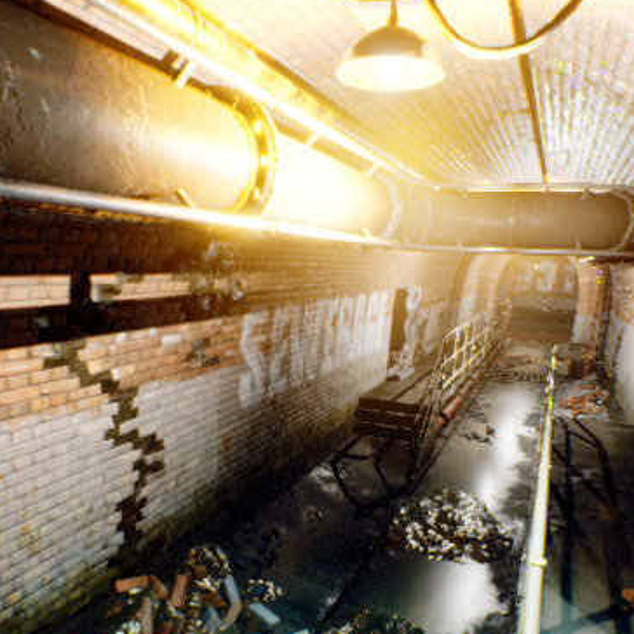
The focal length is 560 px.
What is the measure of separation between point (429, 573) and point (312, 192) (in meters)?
4.83

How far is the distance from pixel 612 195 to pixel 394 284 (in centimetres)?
671

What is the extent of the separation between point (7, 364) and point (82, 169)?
231 centimetres

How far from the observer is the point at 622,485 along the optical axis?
248 inches

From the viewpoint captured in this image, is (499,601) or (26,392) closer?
(26,392)

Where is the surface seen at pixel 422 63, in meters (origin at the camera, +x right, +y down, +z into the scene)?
(0.49, -1.15, 2.79)

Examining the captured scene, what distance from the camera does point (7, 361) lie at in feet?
11.3

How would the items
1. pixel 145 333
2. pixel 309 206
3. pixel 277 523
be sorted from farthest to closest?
pixel 277 523, pixel 145 333, pixel 309 206

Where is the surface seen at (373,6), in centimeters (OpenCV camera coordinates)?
(30, -161, 322)

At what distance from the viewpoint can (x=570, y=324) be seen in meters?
34.0

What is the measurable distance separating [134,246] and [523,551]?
216 inches

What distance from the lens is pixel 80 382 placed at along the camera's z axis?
13.0 ft

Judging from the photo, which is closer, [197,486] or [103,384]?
[103,384]

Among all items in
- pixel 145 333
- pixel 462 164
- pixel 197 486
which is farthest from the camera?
pixel 462 164

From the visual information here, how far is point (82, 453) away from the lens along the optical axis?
4.05m

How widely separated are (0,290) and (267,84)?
75.6 inches

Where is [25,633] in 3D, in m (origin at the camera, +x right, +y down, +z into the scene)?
(-2.04, 2.22, 3.61)

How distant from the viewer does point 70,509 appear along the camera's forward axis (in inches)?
156

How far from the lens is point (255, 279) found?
6.08 m

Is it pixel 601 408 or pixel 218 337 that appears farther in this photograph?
pixel 601 408

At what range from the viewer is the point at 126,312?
435cm

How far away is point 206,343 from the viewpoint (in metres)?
5.40

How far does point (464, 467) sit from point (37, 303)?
7.77 meters
